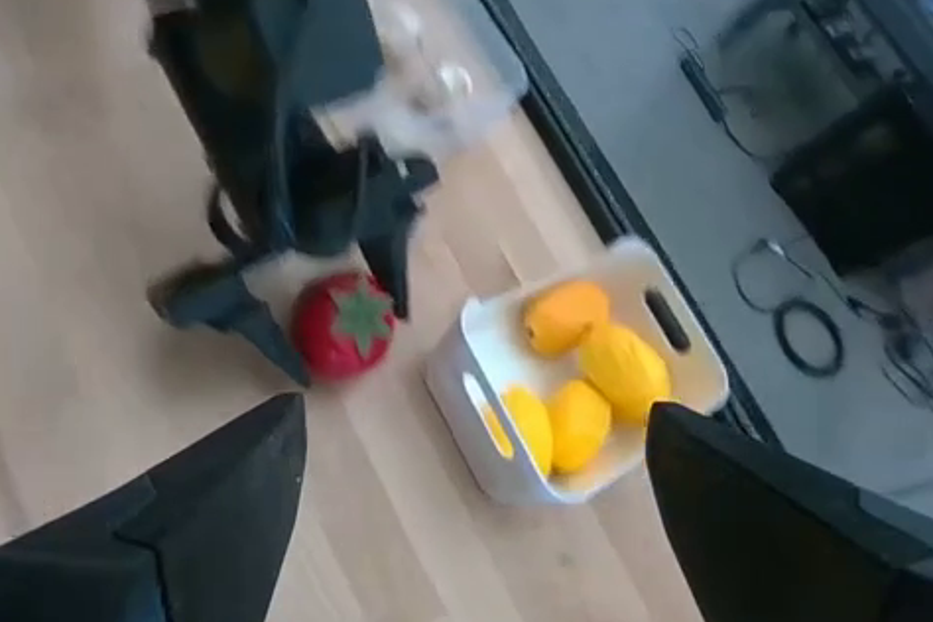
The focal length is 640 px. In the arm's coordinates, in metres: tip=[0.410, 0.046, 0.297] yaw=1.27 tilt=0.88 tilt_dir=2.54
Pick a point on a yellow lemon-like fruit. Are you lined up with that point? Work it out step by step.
Yellow lemon-like fruit: pixel (621, 361)
Where the gripper would land if lowered straight down: (264, 566)
Gap right in the image ≈ 0.221 m
Gap up in the image ≈ 0.135 m
Image right, in the arm's axes = (cos(yaw), sin(yaw)) = (cos(1.27), sin(1.27)) = (0.296, 0.955)
Image up, in the arm's axes = (-sin(yaw), cos(yaw)) = (-0.955, 0.296)
Move = gap right × image right + gap up × image up = 0.221 × (0.296, 0.955) + 0.135 × (-0.955, 0.296) = (-0.064, 0.251) m
Target = tip + move = (0.410, 0.046) + (-0.064, 0.251) = (0.346, 0.297) m
Length of the move = √((-0.064)² + 0.251²) = 0.259 m
Lined up (within 0.02 m)? 0.259 ≥ 0.02, so no
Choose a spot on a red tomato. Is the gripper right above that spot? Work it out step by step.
Red tomato: pixel (345, 317)
Where the gripper would land if lowered straight down: (264, 566)
Gap right in the image ≈ 0.027 m
Gap up in the image ≈ 0.140 m
Image right, in the arm's axes = (cos(yaw), sin(yaw)) = (cos(1.27), sin(1.27)) = (0.296, 0.955)
Image up, in the arm's axes = (-sin(yaw), cos(yaw)) = (-0.955, 0.296)
Move = gap right × image right + gap up × image up = 0.027 × (0.296, 0.955) + 0.140 × (-0.955, 0.296) = (-0.126, 0.067) m
Target = tip + move = (0.410, 0.046) + (-0.126, 0.067) = (0.284, 0.113) m
Length of the move = √((-0.126)² + 0.067²) = 0.143 m
Lined up (within 0.02 m)? 0.143 ≥ 0.02, so no
